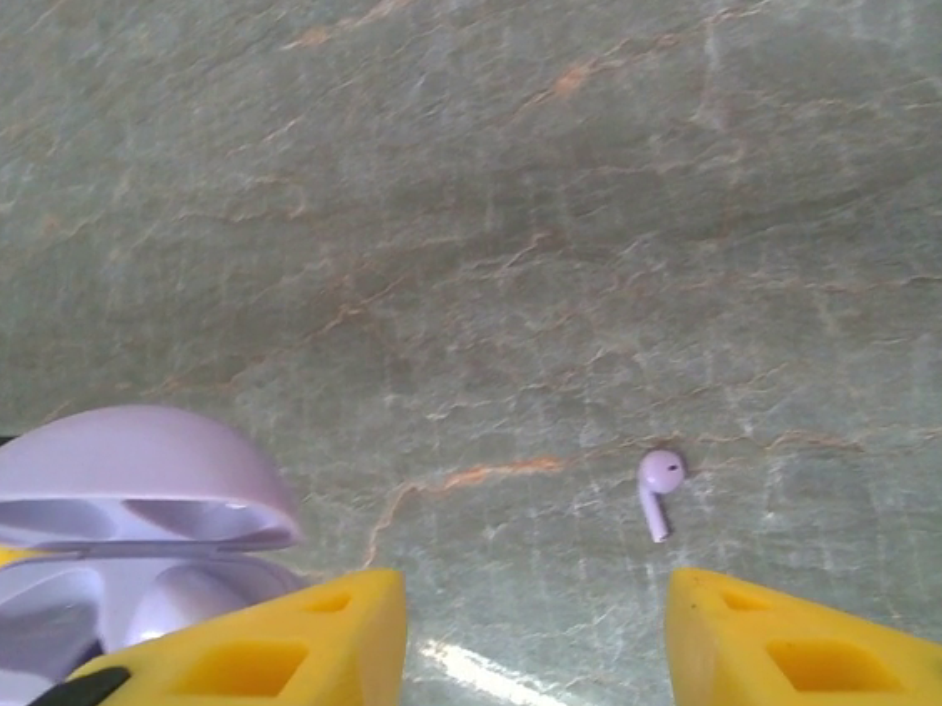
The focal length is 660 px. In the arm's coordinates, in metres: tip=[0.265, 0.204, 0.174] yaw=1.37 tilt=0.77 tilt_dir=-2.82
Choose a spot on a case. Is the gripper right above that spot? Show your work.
Case: pixel (142, 549)
Spot straight below the gripper: (726, 524)
Error right in the image ≈ -0.053 m
Error up in the image ≈ 0.006 m (measured parallel to the ground, though from here the point appears below the landing spot)
Image right, in the arm's axes = (cos(yaw), sin(yaw)) = (cos(1.37), sin(1.37)) = (0.199, 0.980)
Image up, in the arm's axes = (-sin(yaw), cos(yaw)) = (-0.980, 0.199)
Move = error right × image right + error up × image up = -0.053 × (0.199, 0.980) + 0.006 × (-0.980, 0.199) = (-0.016, -0.051) m
New position = tip + move = (0.265, 0.204) + (-0.016, -0.051) = (0.249, 0.153) m
Length of the move = √((-0.016)² + (-0.051)²) = 0.053 m
Lined up (within 0.02 m)? 0.053 ≥ 0.02, so no
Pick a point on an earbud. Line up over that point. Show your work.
Earbud: pixel (662, 473)
Spot straight below the gripper: (726, 524)
Error right in the image ≈ -0.020 m
Error up in the image ≈ 0.018 m
Image right, in the arm's axes = (cos(yaw), sin(yaw)) = (cos(1.37), sin(1.37)) = (0.199, 0.980)
Image up, in the arm's axes = (-sin(yaw), cos(yaw)) = (-0.980, 0.199)
Move = error right × image right + error up × image up = -0.020 × (0.199, 0.980) + 0.018 × (-0.980, 0.199) = (-0.022, -0.016) m
New position = tip + move = (0.265, 0.204) + (-0.022, -0.016) = (0.243, 0.188) m
Length of the move = √((-0.022)² + (-0.016)²) = 0.027 m
Already lined up (within 0.02 m)? 0.027 ≥ 0.02, so no
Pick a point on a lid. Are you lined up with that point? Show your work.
Lid: pixel (134, 473)
Spot straight below the gripper: (726, 524)
Error right in the image ≈ -0.041 m
Error up in the image ≈ 0.017 m
Image right, in the arm's axes = (cos(yaw), sin(yaw)) = (cos(1.37), sin(1.37)) = (0.199, 0.980)
Image up, in the arm's axes = (-sin(yaw), cos(yaw)) = (-0.980, 0.199)
Move = error right × image right + error up × image up = -0.041 × (0.199, 0.980) + 0.017 × (-0.980, 0.199) = (-0.025, -0.037) m
New position = tip + move = (0.265, 0.204) + (-0.025, -0.037) = (0.240, 0.167) m
Length of the move = √((-0.025)² + (-0.037)²) = 0.045 m
Lined up (within 0.02 m)? 0.045 ≥ 0.02, so no
